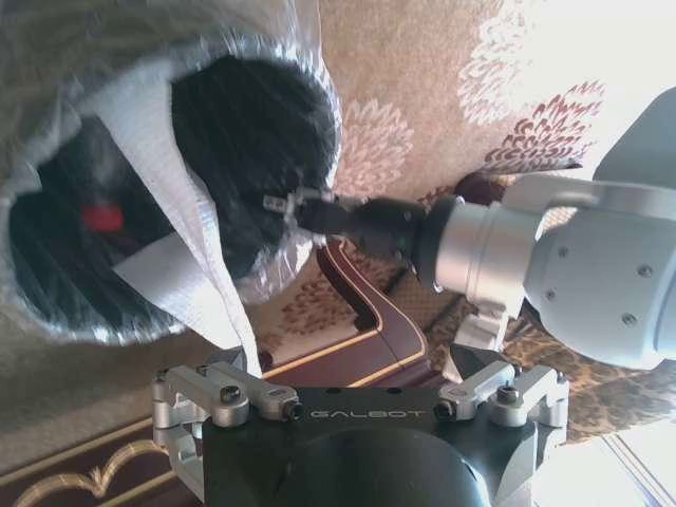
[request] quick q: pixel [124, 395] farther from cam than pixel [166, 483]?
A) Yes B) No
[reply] A
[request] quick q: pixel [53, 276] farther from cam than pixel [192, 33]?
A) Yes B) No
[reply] A
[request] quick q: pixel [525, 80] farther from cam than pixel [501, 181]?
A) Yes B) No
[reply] B
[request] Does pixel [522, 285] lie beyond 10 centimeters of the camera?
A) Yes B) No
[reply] A
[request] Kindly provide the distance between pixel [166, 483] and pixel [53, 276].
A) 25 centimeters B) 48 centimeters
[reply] B
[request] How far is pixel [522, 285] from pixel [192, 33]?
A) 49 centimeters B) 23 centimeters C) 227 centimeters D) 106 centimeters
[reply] B
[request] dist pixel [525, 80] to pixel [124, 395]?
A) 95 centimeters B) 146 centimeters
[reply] B
